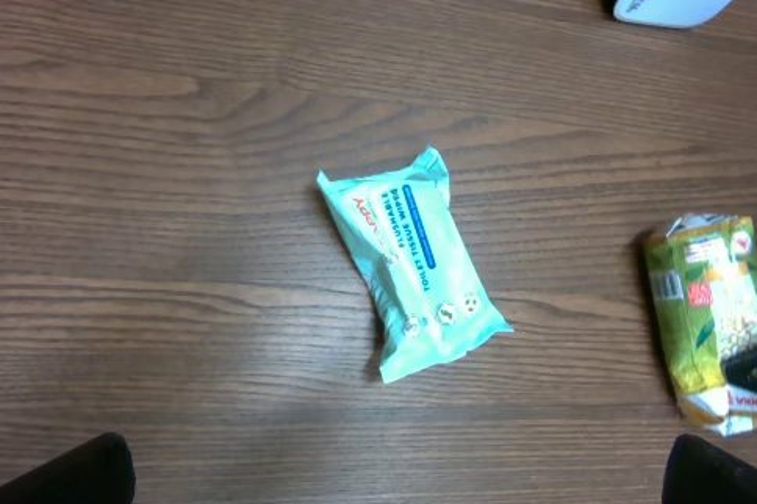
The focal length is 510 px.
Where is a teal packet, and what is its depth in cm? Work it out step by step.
Pixel: (390, 205)
Edge pixels: (387, 173), (449, 360)
Size in pixels = √((449 - 387)² + (360 - 173)²) = 197 px
Actual size ≈ 11.3 cm
Distance from the camera = focal length · actual size / size in pixels = 510 · 11.3 / 197 = 29.3 cm
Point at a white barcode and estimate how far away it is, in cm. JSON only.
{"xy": [667, 288], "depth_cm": 33.0}
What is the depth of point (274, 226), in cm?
30.1
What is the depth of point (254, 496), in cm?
28.0
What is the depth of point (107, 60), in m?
0.29
